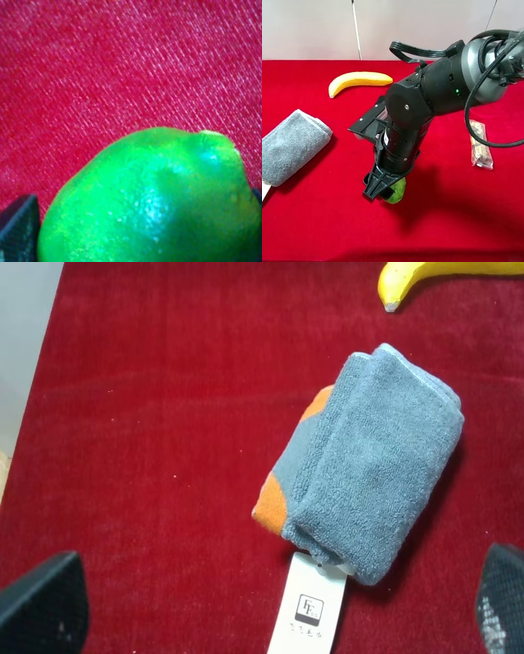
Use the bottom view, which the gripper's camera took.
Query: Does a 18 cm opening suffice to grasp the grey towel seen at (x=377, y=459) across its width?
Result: Yep
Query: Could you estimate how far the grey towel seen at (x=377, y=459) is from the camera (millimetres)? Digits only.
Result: 296
